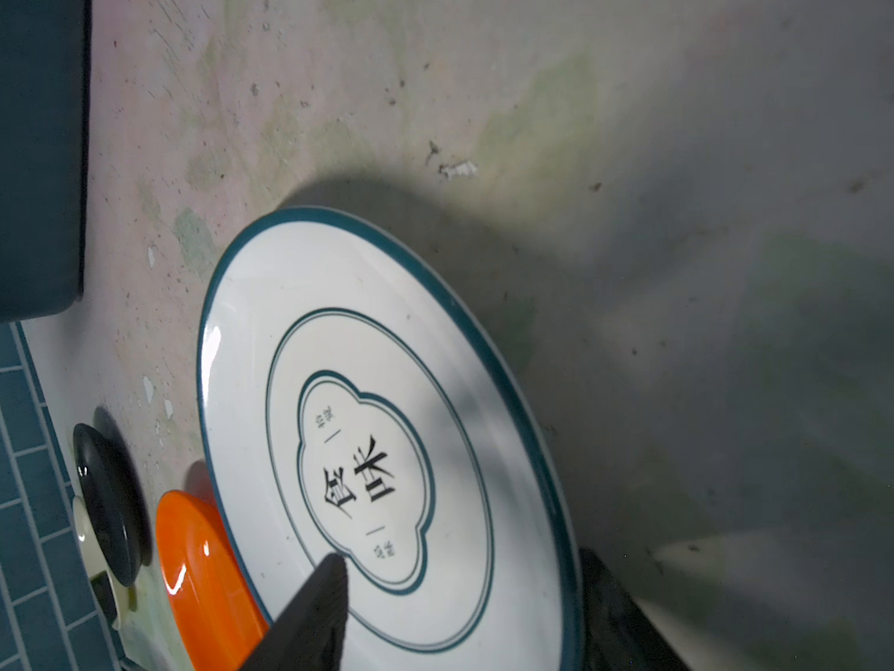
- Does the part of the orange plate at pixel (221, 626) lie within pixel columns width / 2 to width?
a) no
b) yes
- a
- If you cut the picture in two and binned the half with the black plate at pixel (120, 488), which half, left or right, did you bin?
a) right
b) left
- b
